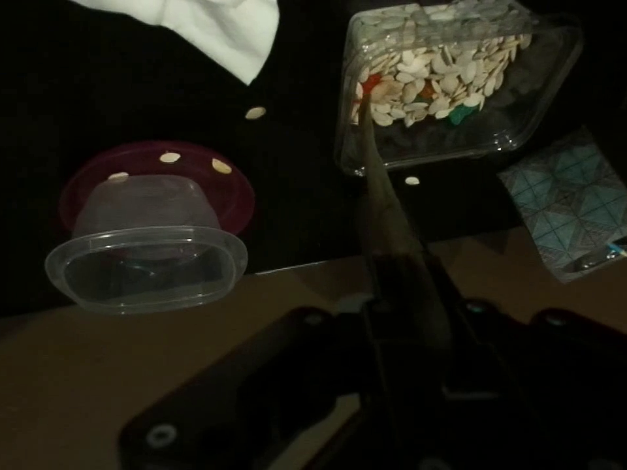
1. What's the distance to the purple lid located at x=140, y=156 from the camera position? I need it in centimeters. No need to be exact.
42
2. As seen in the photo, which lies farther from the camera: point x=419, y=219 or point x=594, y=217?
point x=419, y=219
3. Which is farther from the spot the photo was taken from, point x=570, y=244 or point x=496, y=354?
point x=570, y=244
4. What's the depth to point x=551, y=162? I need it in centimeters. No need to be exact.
55
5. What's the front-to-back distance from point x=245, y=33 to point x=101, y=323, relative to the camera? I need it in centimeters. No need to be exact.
31
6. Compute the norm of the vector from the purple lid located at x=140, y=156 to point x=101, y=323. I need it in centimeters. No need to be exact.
30
